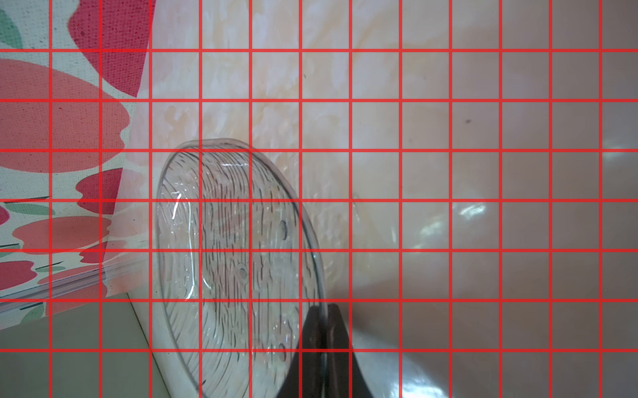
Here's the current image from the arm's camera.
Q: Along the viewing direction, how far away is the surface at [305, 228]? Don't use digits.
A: Ten centimetres
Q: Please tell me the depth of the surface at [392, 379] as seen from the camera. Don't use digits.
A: Nine centimetres
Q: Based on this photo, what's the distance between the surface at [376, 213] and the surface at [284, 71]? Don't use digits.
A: Seven centimetres
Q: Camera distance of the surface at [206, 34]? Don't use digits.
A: Fourteen centimetres
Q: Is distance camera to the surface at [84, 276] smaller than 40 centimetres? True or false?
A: False
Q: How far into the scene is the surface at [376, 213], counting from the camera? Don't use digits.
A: Eight centimetres
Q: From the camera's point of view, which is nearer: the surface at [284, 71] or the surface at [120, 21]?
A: The surface at [284, 71]
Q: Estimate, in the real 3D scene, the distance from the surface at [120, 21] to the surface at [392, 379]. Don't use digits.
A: Thirty-three centimetres
